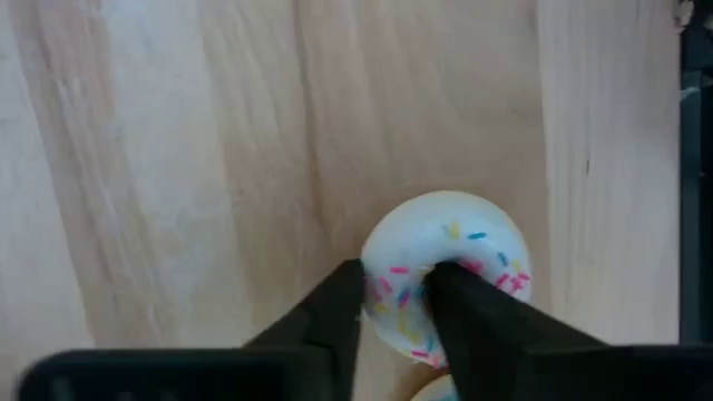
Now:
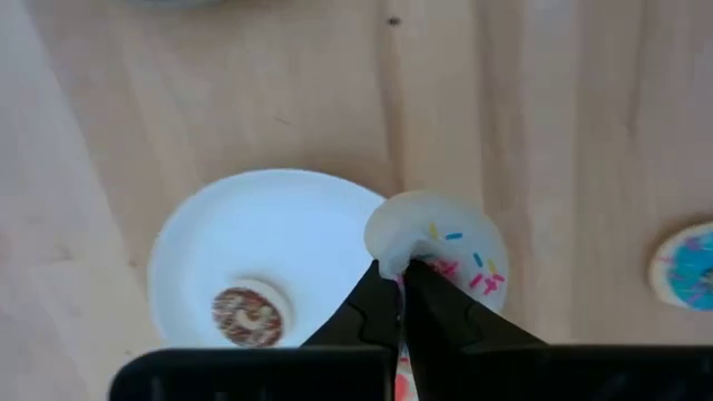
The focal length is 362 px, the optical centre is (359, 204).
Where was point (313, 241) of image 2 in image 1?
out of view
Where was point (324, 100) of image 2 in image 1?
out of view
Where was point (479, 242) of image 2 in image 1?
moved
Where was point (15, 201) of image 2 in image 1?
out of view
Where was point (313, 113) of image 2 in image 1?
out of view
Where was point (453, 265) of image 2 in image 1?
moved
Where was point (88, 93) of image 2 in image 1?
out of view
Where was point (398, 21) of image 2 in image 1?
out of view
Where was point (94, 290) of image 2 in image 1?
out of view
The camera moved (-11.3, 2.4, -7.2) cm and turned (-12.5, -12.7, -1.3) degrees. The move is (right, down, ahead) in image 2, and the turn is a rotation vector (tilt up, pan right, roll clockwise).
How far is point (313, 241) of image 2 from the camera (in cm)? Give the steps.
In image 1: out of view, so can't triangulate
Depth ≈ 22.8 cm
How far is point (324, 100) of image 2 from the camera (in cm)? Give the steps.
In image 1: out of view, so can't triangulate
Depth ≈ 20.3 cm
